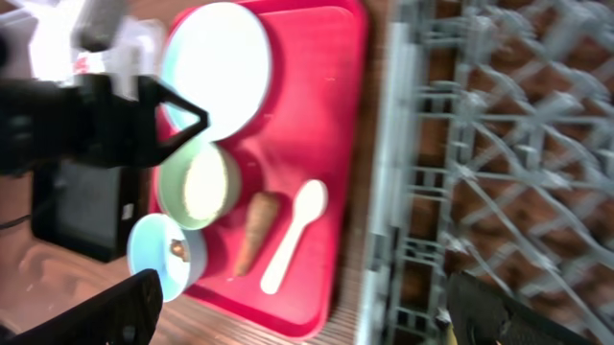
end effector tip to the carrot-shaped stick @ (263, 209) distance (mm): 272
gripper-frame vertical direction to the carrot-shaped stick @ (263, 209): down
